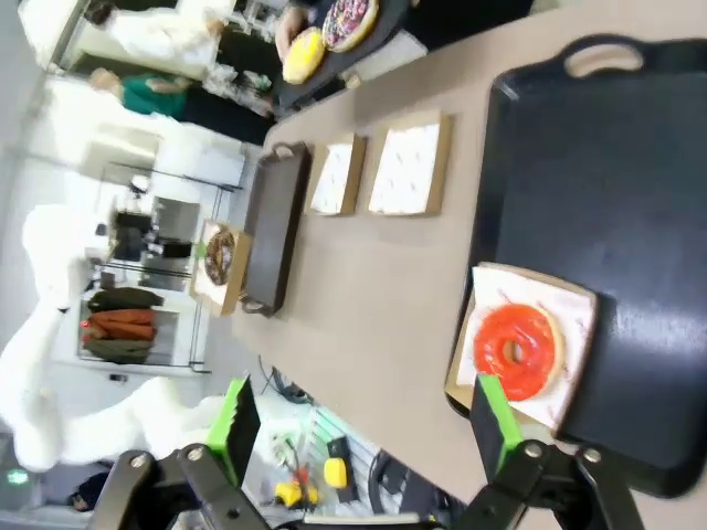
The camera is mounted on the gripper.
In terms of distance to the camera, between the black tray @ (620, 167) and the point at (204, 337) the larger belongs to the point at (204, 337).
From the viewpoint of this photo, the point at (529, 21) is 0.40 m away.
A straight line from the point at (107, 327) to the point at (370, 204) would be 3.68 m long.
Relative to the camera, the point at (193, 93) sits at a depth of 2.31 m.
